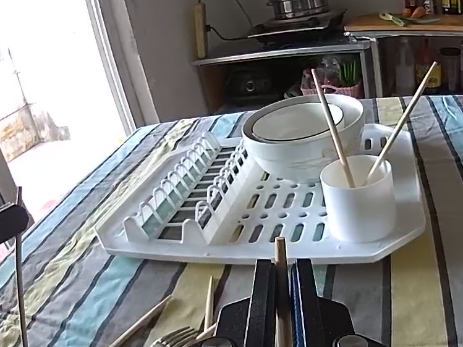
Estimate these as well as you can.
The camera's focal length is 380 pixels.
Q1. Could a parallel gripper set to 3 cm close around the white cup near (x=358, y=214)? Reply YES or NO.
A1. NO

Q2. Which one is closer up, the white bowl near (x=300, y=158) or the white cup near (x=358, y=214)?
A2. the white cup

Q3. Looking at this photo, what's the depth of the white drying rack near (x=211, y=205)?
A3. 42.5 cm

